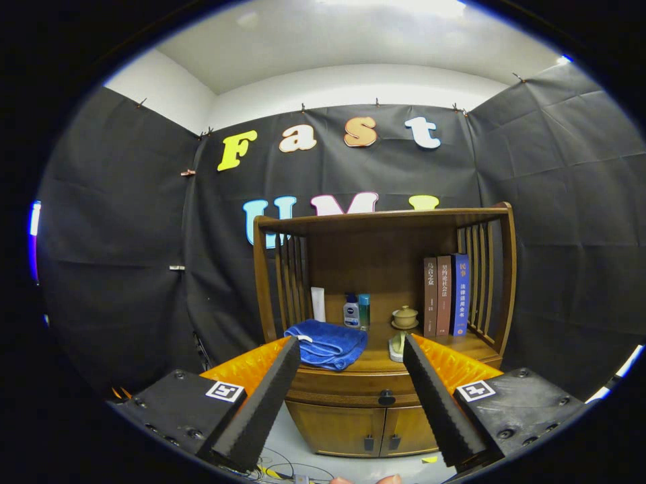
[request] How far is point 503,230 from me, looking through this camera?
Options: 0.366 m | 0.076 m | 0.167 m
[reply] 0.366 m
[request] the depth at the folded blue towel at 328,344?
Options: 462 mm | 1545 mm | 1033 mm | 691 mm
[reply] 462 mm
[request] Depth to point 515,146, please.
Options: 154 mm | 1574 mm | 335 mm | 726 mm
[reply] 726 mm
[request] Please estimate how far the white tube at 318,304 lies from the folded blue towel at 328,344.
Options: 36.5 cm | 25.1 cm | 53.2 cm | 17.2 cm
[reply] 25.1 cm
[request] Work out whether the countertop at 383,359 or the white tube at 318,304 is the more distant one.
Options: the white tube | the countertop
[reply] the white tube
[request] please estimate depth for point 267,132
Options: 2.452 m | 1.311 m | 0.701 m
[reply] 1.311 m
